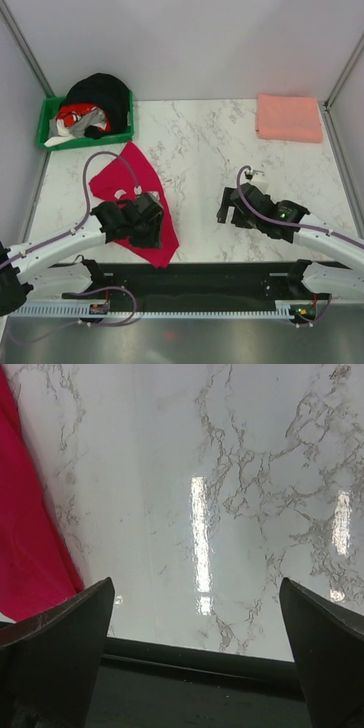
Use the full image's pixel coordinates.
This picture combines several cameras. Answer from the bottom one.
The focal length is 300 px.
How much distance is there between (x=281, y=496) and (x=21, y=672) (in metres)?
0.20

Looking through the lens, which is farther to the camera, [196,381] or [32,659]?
[196,381]

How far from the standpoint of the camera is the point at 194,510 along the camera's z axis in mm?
257

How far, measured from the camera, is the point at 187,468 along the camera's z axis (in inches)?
9.89

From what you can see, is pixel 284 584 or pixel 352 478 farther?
pixel 352 478

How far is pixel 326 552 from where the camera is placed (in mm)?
224

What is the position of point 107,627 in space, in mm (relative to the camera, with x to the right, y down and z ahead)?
(-35, 38, 141)

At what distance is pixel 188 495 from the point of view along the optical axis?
25.6 centimetres

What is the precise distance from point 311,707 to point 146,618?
0.21 meters

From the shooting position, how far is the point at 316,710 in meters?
0.10

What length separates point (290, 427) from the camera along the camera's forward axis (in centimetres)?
21.5

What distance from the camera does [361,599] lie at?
22.2cm

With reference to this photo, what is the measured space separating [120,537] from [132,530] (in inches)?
0.60

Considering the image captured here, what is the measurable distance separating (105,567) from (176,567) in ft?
0.26

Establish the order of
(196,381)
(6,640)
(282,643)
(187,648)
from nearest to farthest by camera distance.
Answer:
(6,640)
(196,381)
(282,643)
(187,648)

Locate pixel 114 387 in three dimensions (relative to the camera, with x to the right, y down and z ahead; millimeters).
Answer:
(-58, -137, 259)

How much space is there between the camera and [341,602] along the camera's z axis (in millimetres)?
228
